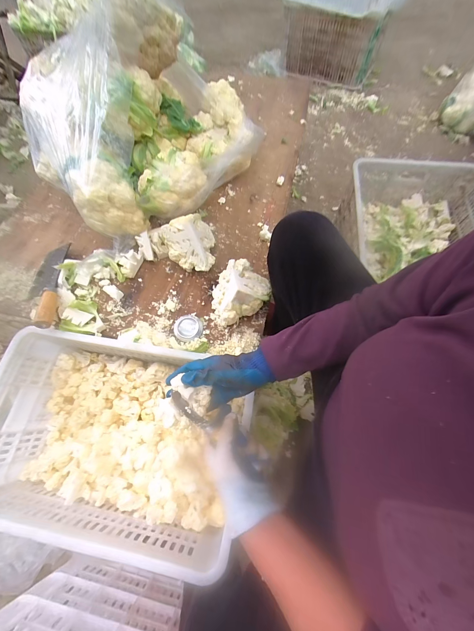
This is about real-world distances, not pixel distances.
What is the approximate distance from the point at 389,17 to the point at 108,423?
1.93 m

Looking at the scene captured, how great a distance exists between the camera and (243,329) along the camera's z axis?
566 millimetres

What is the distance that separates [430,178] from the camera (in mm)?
830

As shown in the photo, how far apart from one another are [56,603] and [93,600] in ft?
0.24

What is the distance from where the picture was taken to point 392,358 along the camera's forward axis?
0.25 m

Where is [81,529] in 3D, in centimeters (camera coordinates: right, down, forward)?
(-27.6, 37.9, 44.4)

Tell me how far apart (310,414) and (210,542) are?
37.5 centimetres

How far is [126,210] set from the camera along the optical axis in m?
0.58

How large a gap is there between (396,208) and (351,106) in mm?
752

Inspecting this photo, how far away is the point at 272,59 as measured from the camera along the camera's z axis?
1.42m

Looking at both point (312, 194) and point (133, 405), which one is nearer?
point (133, 405)

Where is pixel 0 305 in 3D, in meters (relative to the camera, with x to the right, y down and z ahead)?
(-0.576, -0.025, 0.612)

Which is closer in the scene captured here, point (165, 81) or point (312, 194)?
point (165, 81)

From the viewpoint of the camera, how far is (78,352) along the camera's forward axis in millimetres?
672

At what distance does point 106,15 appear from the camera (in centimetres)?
49.0

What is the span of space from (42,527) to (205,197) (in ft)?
2.51

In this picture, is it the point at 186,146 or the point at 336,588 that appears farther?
the point at 186,146

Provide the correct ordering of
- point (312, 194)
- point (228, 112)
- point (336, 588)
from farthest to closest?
1. point (312, 194)
2. point (228, 112)
3. point (336, 588)

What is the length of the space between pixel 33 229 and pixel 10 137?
1.14 metres

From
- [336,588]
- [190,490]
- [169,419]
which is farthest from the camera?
[190,490]

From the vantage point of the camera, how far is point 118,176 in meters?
0.54

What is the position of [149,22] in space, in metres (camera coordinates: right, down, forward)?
(-0.180, -0.603, 0.517)

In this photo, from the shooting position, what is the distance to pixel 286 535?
11.78 inches
